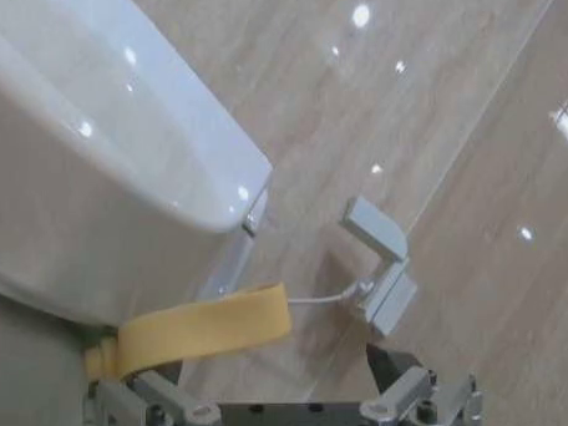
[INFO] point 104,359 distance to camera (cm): 18
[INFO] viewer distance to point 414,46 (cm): 91
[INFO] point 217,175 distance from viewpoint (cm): 31
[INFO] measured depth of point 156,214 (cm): 18
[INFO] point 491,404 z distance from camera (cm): 45
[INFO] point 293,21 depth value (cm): 84
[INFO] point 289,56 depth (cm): 83
